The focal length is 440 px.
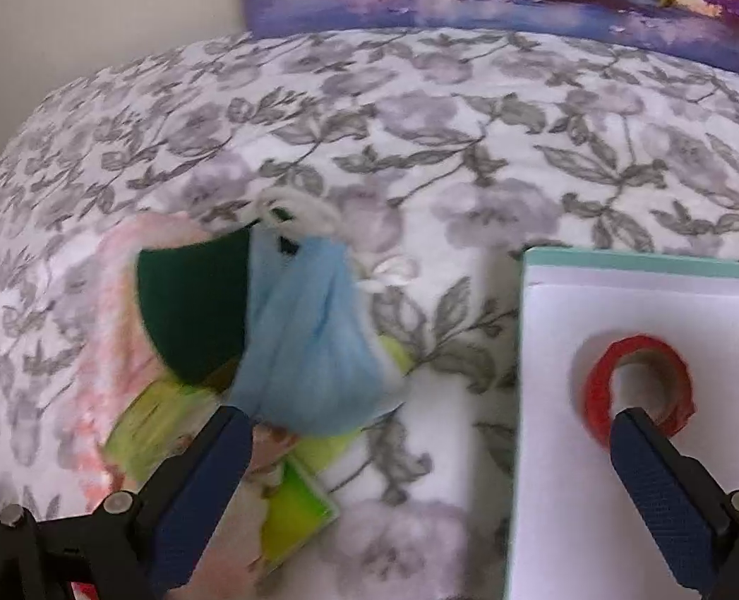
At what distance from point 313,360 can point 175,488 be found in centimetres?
9.4

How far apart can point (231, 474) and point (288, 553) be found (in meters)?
0.096

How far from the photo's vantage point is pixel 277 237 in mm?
199

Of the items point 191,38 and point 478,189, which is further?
point 191,38

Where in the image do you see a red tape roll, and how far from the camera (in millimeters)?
(639, 386), 181 millimeters

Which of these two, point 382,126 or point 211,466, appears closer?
point 211,466

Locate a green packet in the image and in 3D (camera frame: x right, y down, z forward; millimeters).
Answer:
[296, 510], at (-33, 89, 169)

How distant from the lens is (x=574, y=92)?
29.7 centimetres

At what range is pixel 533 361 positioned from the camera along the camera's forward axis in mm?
200

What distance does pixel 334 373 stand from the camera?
17.3 cm

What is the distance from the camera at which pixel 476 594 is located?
156 millimetres

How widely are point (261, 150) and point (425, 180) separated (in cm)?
13.0

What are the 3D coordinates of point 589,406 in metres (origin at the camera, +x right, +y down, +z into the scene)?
(0.098, 0.049, 0.173)

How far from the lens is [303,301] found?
0.170 m

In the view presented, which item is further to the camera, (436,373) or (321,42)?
(321,42)

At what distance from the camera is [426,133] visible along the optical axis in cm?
29.4

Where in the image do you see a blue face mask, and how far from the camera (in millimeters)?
(310, 347), 168 millimeters

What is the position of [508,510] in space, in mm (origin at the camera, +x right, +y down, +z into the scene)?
(60, 96, 172)

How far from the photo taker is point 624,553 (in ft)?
0.478

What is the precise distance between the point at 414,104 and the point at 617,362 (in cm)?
22.8
